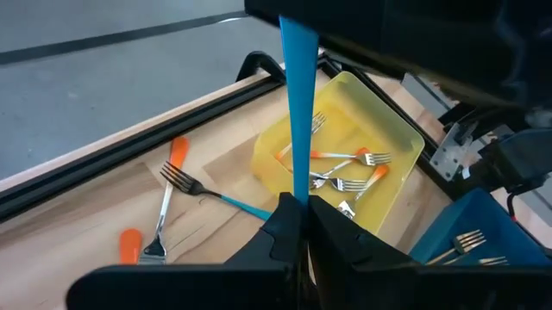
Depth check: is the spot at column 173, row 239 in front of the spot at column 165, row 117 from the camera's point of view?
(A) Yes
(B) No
A
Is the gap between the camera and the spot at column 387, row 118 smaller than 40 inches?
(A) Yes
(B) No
A
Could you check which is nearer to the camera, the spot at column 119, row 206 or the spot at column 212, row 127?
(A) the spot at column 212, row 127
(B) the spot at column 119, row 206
B
